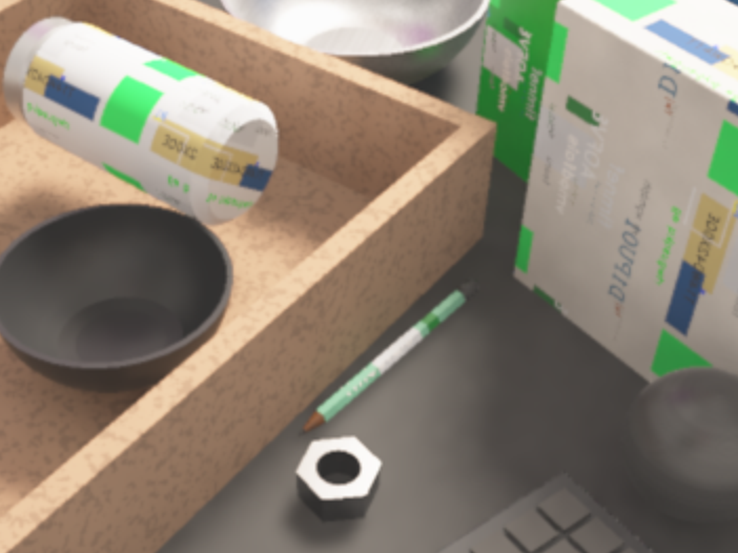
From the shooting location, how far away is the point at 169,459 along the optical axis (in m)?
0.47

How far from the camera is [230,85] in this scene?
27.40 inches

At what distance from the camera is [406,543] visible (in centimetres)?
50.3

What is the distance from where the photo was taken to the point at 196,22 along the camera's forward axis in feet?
2.24

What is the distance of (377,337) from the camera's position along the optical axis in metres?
0.60

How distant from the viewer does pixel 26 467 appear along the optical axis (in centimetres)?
52.2

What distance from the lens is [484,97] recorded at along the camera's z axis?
2.301 ft
